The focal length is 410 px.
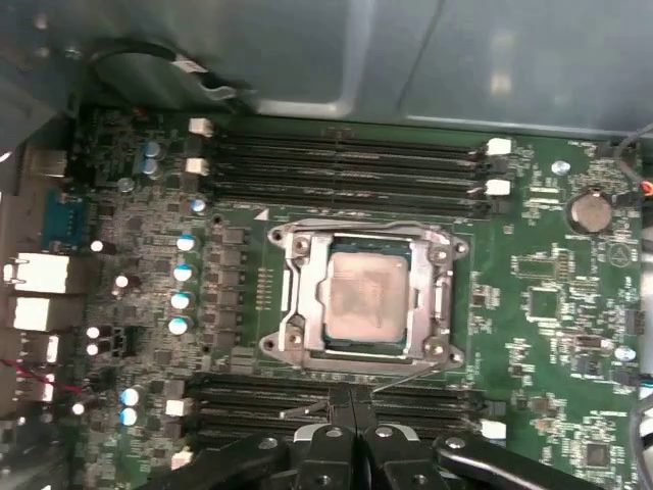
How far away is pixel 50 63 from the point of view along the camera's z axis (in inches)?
6.17

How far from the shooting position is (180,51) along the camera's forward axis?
0.166 m

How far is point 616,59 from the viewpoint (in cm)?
14.7

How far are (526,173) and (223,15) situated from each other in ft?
0.540

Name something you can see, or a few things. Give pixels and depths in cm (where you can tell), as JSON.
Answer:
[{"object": "thin wire lever", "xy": [409, 377]}, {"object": "cpu cover", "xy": [297, 295], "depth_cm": 20.2}]

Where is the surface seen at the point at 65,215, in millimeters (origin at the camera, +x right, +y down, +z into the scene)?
(-130, -17, 203)

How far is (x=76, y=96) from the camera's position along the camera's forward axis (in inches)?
6.93

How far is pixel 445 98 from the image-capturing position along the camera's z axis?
7.34 inches

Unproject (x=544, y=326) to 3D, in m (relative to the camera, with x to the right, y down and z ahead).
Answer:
(0.113, 0.039, 0.206)

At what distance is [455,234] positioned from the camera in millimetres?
210

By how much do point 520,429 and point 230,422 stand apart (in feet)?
0.478

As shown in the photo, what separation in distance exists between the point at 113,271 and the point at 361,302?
0.418ft

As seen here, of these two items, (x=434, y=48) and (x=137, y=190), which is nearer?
(x=434, y=48)

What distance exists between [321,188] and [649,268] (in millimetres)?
188

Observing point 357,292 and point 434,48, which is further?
point 357,292

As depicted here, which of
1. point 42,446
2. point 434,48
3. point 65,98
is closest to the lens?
point 434,48

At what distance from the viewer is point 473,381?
204 mm

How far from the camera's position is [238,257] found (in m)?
0.202
